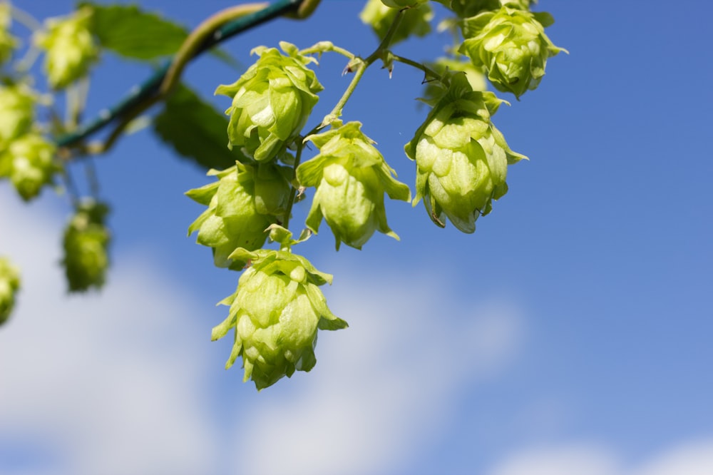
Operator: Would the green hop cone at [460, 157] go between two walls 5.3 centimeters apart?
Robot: Yes
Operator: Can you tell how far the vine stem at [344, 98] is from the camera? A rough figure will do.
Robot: That's 26 centimeters.
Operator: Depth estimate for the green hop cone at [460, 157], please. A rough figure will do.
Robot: 25 centimeters or so.
